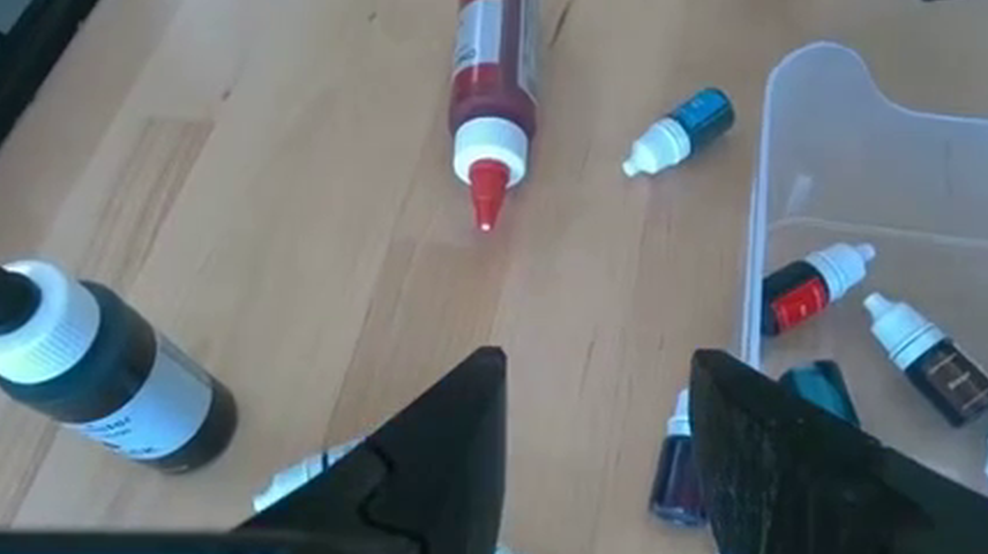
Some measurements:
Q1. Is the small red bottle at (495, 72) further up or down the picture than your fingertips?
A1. up

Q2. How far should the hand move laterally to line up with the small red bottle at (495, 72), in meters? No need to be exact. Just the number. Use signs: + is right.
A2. -0.02

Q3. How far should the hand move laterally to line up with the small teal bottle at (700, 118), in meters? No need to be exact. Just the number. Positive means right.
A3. 0.06

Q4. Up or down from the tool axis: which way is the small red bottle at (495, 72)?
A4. up

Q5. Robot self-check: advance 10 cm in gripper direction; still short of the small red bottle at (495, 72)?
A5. yes

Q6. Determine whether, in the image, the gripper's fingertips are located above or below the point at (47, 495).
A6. above

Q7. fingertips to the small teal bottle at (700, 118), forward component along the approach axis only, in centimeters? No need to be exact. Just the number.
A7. 20

